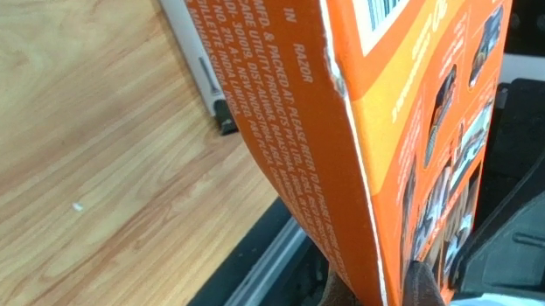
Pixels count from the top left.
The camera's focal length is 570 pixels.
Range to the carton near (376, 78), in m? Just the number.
0.067
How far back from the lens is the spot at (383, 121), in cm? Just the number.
7.1
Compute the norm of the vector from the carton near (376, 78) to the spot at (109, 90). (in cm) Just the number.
31.4
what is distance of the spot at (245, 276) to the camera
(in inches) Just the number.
17.2
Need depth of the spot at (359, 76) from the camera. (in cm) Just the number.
6.2
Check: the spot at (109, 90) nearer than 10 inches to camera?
no
